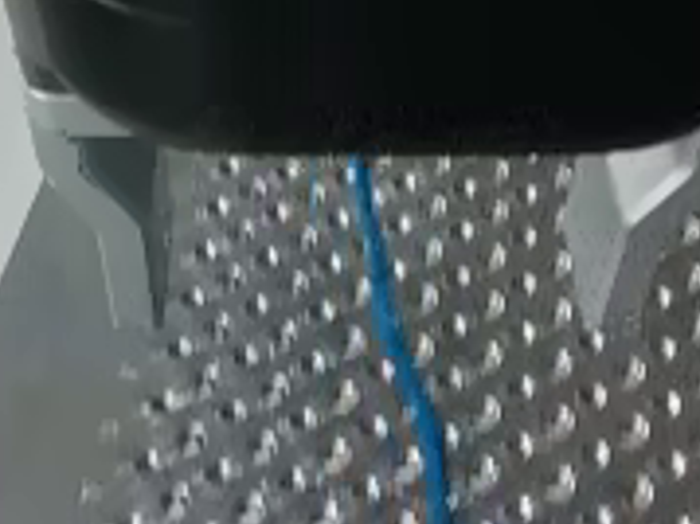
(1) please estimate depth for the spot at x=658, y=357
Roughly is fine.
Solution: about 35 cm
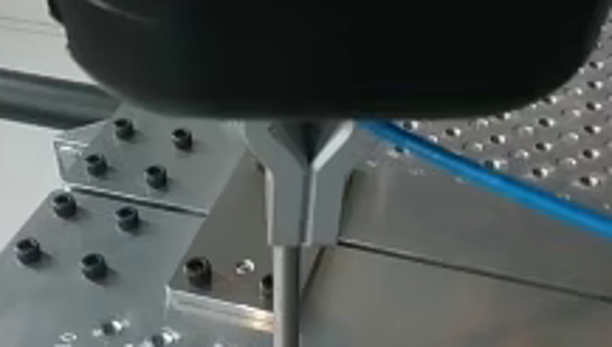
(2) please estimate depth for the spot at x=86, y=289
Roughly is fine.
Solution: about 33 cm
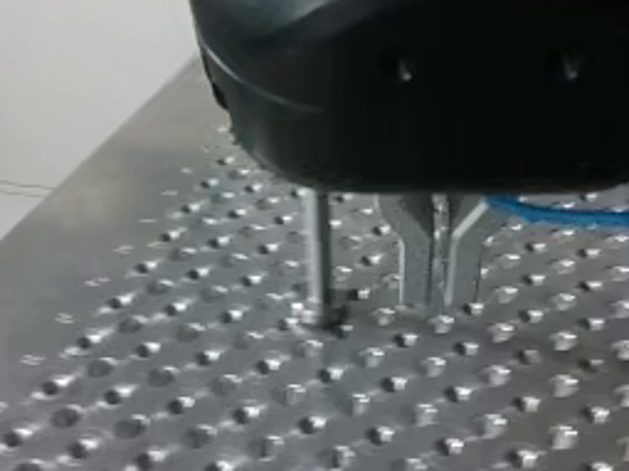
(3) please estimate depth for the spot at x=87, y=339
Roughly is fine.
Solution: about 25 cm
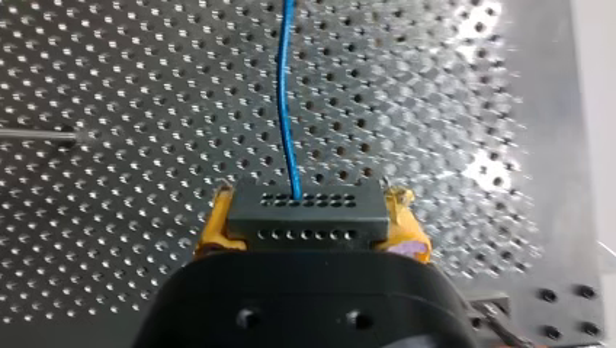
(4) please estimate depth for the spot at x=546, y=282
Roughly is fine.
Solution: about 37 cm
